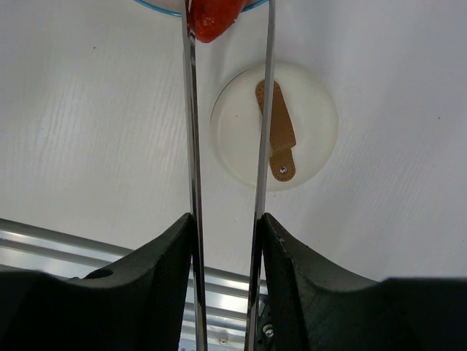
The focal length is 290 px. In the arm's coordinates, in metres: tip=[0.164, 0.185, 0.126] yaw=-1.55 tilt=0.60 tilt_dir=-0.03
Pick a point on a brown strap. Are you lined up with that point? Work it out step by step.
Brown strap: pixel (282, 140)
Spot straight below the gripper: (223, 169)
Gap right in the picture ≈ 0.044 m
Gap up in the picture ≈ 0.029 m
Picture right, in the arm's axes = (cos(yaw), sin(yaw)) = (cos(-1.55), sin(-1.55)) = (0.021, -1.000)
Picture up, in the arm's axes = (-sin(yaw), cos(yaw)) = (1.000, 0.021)
Move = gap right × picture right + gap up × picture up = 0.044 × (0.021, -1.000) + 0.029 × (1.000, 0.021) = (0.030, -0.043) m
New position = tip + move = (0.164, 0.185) + (0.030, -0.043) = (0.194, 0.142) m
Length of the move = √(0.030² + (-0.043)²) = 0.052 m
Lined up (within 0.02 m)? 0.052 ≥ 0.02, so no
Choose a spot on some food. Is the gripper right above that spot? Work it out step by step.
Food: pixel (214, 14)
Spot straight below the gripper: (223, 169)
Gap right in the picture ≈ -0.007 m
Gap up in the picture ≈ 0.110 m
Picture right, in the arm's axes = (cos(yaw), sin(yaw)) = (cos(-1.55), sin(-1.55)) = (0.021, -1.000)
Picture up, in the arm's axes = (-sin(yaw), cos(yaw)) = (1.000, 0.021)
Move = gap right × picture right + gap up × picture up = -0.007 × (0.021, -1.000) + 0.110 × (1.000, 0.021) = (0.110, 0.009) m
New position = tip + move = (0.164, 0.185) + (0.110, 0.009) = (0.274, 0.194) m
Length of the move = √(0.110² + 0.009²) = 0.110 m
Lined up (within 0.02 m)? 0.110 ≥ 0.02, so no
